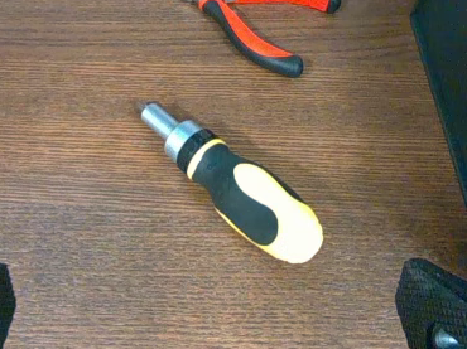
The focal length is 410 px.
Approach-axis distance from fingertips to the yellow-and-black screwdriver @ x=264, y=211, please. Round it.
Approx. 7 centimetres
hmm, the yellow-and-black screwdriver... left of my hand or right?
Right
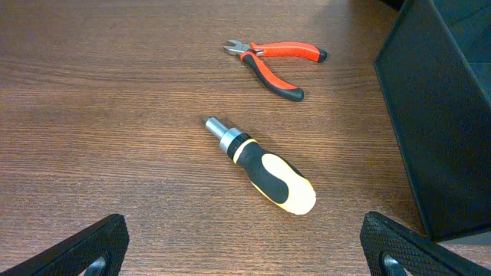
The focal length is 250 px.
Approach-axis distance from fingertips to the yellow-and-black screwdriver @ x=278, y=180, please. Round it.
Approx. 7 centimetres
hmm, the yellow-and-black screwdriver... left of my hand or right?
Right
